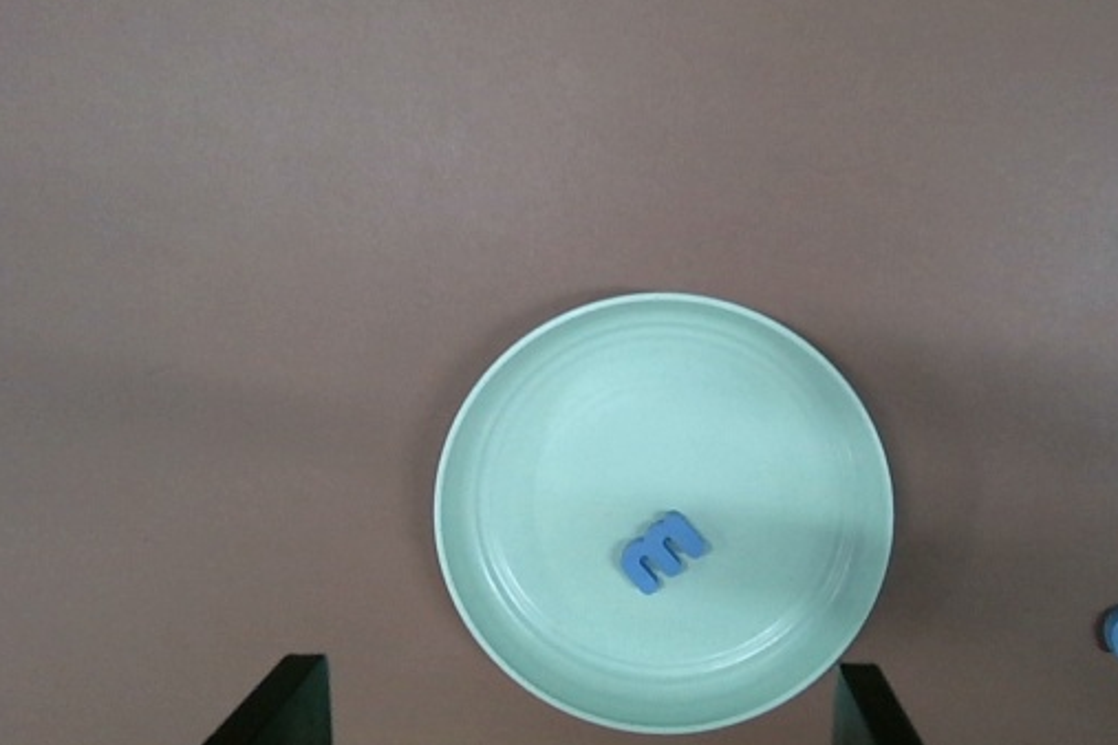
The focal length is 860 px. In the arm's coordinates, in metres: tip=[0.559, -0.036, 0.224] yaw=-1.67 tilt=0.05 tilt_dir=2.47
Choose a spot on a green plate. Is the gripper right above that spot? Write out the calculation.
Green plate: pixel (642, 406)
Going straight down, the gripper lands at: (629, 453)
Offset right in the image: about 0.006 m
Offset up in the image: about 0.021 m
Image right, in the arm's axes = (cos(yaw), sin(yaw)) = (cos(-1.67), sin(-1.67)) = (-0.099, -0.995)
Image up, in the arm's axes = (-sin(yaw), cos(yaw)) = (0.995, -0.099)
Move = offset right * image right + offset up * image up = 0.006 * (-0.099, -0.995) + 0.021 * (0.995, -0.099) = (0.020, -0.008) m
New position = tip + move = (0.559, -0.036) + (0.020, -0.008) = (0.579, -0.044) m
Length of the move = sqrt(0.020^2 + (-0.008)^2) = 0.022 m
Lined up (within 0.02 m)? 0.022 >= 0.02, so no
